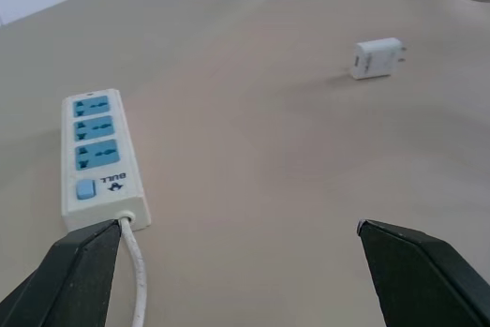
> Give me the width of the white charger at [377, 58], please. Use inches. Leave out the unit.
2.1
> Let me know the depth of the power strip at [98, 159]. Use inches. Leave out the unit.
10.8
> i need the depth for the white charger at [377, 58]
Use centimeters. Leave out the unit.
41.0
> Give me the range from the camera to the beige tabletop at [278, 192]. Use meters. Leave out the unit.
0.293
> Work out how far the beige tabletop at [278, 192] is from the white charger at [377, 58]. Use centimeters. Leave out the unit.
23.6
